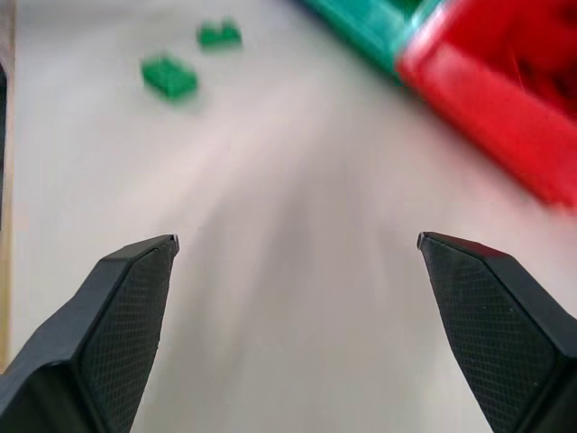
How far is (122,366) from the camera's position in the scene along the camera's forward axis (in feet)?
0.22

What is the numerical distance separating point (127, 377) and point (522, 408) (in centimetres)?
7.2

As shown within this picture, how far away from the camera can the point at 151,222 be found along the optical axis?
16.8 cm

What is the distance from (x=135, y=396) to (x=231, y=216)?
0.352ft

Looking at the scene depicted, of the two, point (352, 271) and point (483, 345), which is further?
point (352, 271)

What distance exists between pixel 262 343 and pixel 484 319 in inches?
3.37

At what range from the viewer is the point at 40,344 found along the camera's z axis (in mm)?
57

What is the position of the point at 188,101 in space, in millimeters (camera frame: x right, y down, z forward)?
(-59, -71, 220)

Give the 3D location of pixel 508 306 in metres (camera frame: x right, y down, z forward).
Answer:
(0.042, 0.017, 0.065)

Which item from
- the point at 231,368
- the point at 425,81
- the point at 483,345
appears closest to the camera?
the point at 483,345

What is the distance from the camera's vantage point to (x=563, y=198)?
0.15m

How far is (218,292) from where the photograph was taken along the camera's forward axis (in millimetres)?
150

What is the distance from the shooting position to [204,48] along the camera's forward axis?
0.25 m

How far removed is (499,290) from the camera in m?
0.07

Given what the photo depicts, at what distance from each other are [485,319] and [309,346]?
0.08 m

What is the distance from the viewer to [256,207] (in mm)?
176

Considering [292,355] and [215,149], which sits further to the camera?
[215,149]

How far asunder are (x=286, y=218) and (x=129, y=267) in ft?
0.35

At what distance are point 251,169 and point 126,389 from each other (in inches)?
5.42

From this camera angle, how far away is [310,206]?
0.593ft

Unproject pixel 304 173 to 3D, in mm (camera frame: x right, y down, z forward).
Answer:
(11, -23, 191)

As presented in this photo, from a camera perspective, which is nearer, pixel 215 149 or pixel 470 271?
pixel 470 271

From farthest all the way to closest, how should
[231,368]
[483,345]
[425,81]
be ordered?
[425,81] → [231,368] → [483,345]
